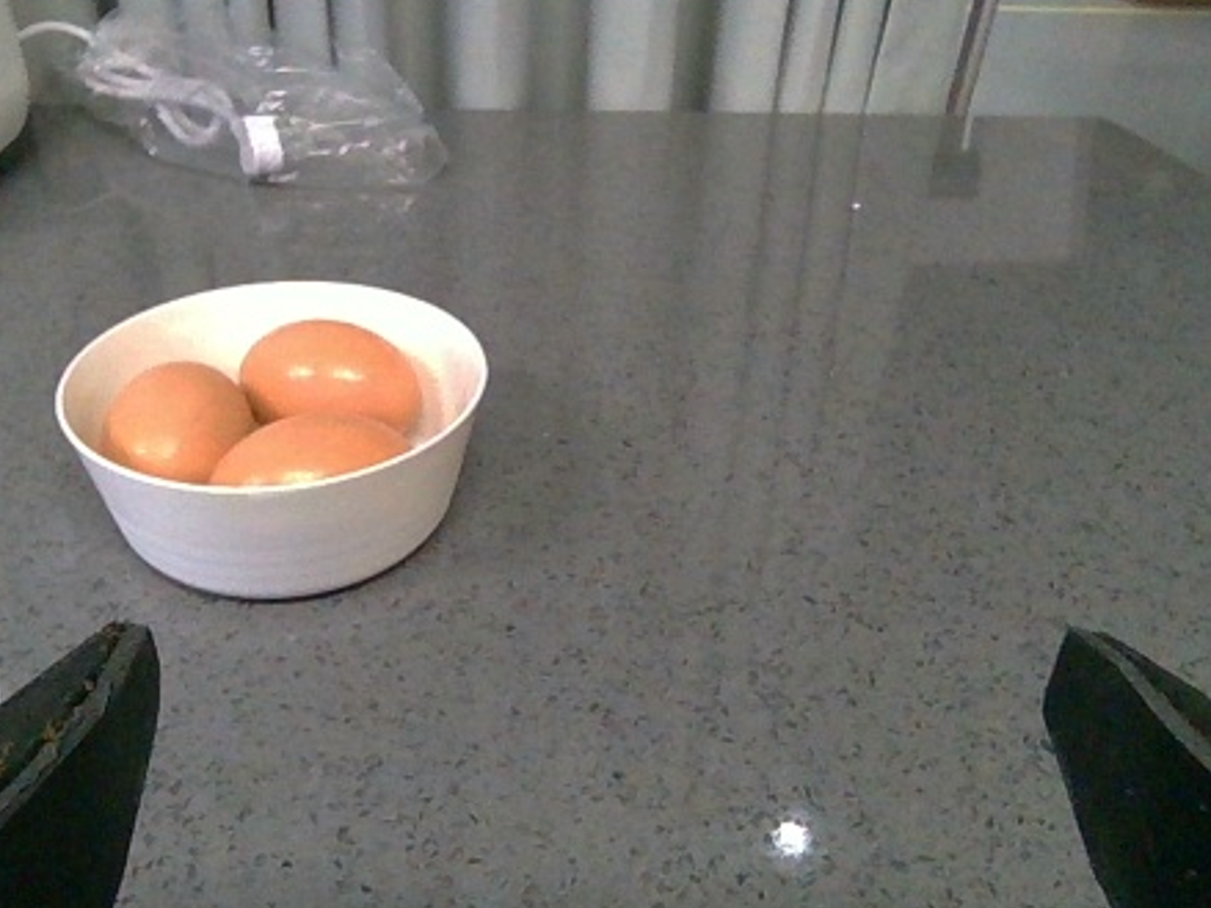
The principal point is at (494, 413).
Input: Give me the signed offset of the top egg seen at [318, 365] from the camera along each of the axes x right, y down, z forward, in centimetres.
Output: [-5.3, -1.4, 32.8]
